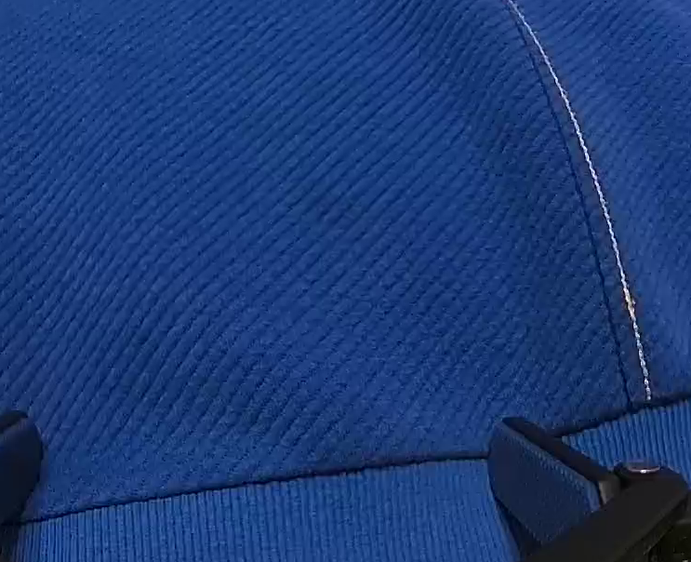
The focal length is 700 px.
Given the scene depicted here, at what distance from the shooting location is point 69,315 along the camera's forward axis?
0.144 m

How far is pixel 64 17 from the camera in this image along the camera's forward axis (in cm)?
18.2

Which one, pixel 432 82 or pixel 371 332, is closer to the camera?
pixel 371 332

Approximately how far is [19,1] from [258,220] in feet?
0.359

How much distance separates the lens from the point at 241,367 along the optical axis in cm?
14.3

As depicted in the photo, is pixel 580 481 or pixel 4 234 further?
pixel 4 234

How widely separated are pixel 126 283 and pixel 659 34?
17.7cm

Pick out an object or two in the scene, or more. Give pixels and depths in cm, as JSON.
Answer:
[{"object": "blue sweatshirt", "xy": [257, 130], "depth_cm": 16.9}]

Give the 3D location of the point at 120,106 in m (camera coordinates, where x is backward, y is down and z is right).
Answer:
(-0.169, -0.045, -0.058)

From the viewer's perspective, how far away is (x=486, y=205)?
0.165 meters

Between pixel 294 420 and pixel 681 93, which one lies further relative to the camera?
pixel 681 93

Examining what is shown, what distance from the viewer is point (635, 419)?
0.488ft

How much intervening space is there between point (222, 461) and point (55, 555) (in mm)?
40

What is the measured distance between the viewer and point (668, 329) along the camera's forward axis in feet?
0.507

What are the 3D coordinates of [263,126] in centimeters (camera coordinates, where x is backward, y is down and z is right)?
(-17.0, -3.9, -2.0)

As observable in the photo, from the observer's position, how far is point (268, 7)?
0.616 feet

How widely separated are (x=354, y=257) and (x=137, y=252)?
49 mm

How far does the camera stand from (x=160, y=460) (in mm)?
134
